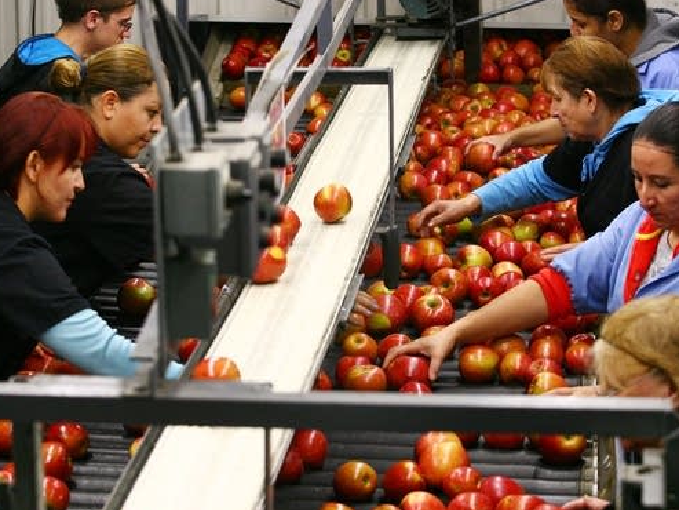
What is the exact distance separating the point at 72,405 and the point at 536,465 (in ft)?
6.50

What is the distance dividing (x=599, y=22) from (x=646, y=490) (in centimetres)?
349

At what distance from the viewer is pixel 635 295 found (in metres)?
3.82

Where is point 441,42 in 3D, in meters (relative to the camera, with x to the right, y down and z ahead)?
(0.46, -0.96, 6.67)

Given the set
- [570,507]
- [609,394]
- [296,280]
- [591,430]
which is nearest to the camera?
[591,430]

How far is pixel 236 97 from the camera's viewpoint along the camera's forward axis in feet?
23.7

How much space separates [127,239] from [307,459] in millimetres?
1085

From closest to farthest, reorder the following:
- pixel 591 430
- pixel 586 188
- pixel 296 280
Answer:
1. pixel 591 430
2. pixel 296 280
3. pixel 586 188

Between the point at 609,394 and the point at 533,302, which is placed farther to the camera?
the point at 533,302

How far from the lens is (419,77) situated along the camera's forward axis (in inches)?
238

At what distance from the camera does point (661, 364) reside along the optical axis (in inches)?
101

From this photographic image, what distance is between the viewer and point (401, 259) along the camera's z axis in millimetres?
4834

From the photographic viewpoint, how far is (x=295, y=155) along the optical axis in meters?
5.55

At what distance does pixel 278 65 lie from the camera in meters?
2.97

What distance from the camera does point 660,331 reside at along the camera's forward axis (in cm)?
257

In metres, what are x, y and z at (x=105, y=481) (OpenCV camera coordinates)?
(-0.60, 0.58, 3.75)

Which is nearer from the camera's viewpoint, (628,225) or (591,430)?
(591,430)

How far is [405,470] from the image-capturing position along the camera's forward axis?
3699mm

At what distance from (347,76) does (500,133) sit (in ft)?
6.55

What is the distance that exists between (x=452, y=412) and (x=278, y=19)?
6.05 m

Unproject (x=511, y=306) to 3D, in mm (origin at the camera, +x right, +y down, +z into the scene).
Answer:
(496, 149, 4251)

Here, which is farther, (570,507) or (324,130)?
(324,130)

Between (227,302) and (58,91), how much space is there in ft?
3.56
